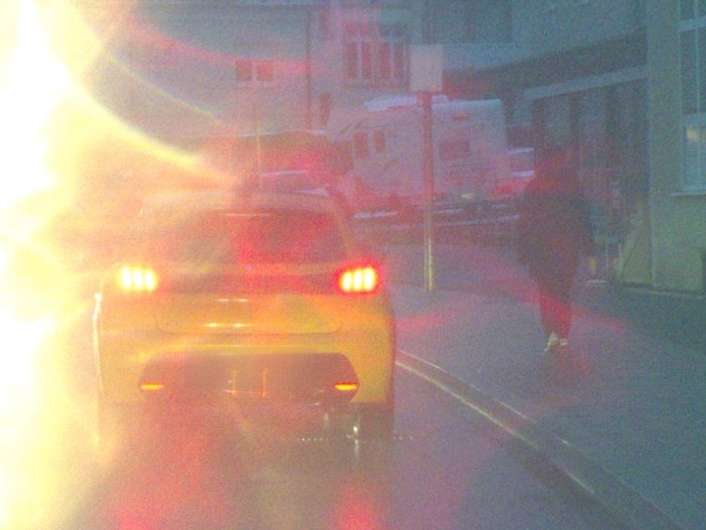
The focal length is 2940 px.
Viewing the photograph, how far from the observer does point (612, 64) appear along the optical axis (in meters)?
52.5

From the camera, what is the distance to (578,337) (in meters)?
24.2

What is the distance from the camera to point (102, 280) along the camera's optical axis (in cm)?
1587

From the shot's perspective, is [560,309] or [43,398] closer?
[43,398]

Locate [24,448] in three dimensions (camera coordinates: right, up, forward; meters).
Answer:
(-1.75, -0.97, 15.75)

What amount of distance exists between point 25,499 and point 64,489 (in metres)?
0.22

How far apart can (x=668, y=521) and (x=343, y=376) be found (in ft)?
10.9

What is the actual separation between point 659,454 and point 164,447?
2649 millimetres

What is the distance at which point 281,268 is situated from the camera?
15.9 m

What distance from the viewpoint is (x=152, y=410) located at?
15.8 m

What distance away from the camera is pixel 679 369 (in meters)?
21.8

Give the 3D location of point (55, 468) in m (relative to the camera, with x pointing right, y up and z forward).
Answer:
(-1.57, -1.07, 15.60)

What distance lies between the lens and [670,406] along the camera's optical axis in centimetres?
1820

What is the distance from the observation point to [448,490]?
51.7 feet

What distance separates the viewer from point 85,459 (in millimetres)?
15880

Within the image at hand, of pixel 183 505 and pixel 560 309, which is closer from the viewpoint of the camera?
pixel 183 505

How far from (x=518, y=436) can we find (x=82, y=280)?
8.28 feet

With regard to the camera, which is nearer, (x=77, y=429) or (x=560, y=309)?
(x=77, y=429)

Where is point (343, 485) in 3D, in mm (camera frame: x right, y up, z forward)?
(-54, -1178, 15842)

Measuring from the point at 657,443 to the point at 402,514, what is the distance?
1.44 m

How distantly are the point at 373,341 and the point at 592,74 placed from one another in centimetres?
3949
